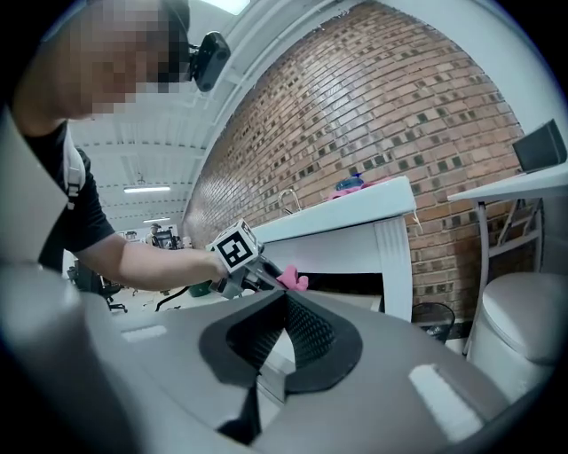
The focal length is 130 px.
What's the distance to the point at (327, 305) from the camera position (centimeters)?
8.0
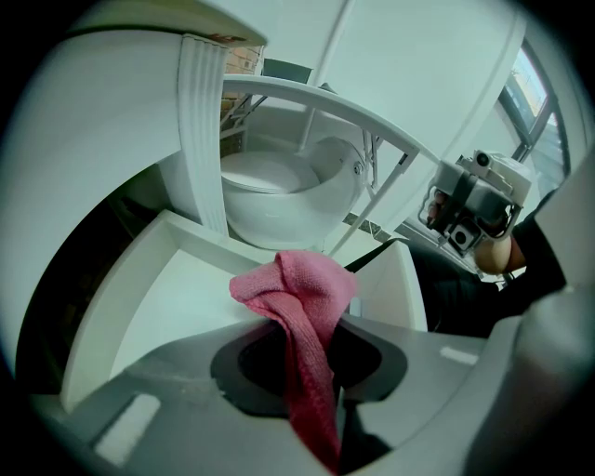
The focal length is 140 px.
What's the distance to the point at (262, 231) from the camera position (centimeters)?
60.6
